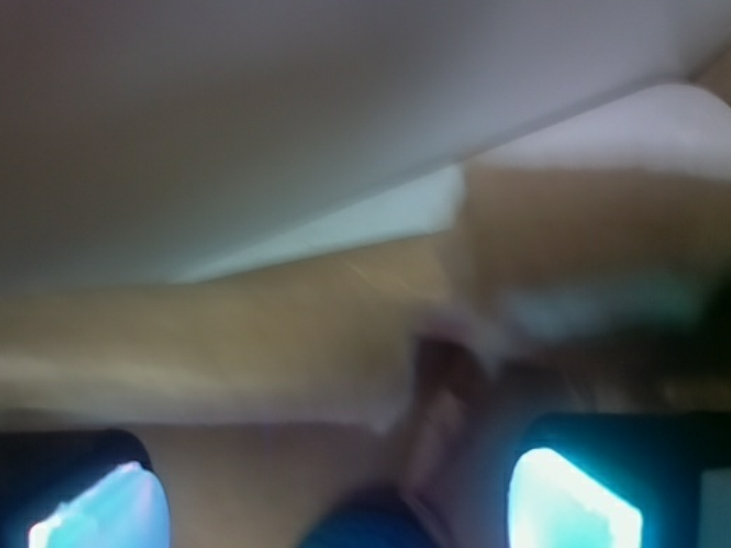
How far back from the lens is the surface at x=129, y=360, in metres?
about 0.116 m
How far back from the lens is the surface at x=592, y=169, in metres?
about 0.121 m
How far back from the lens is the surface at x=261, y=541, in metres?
about 0.115 m
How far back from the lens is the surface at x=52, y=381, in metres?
about 0.112 m
